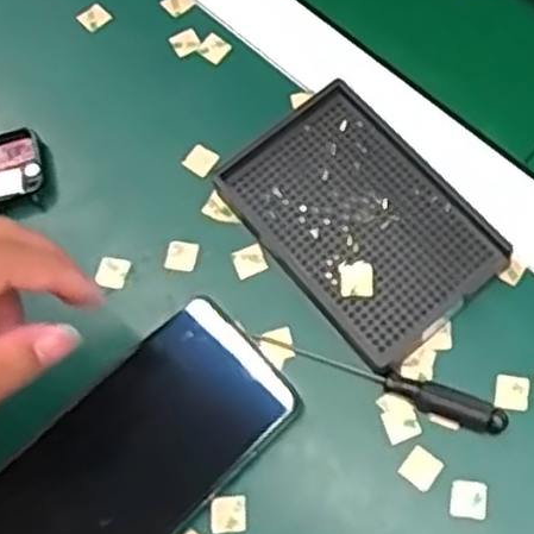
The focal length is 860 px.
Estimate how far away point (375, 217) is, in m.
0.44
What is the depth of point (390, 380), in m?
0.41
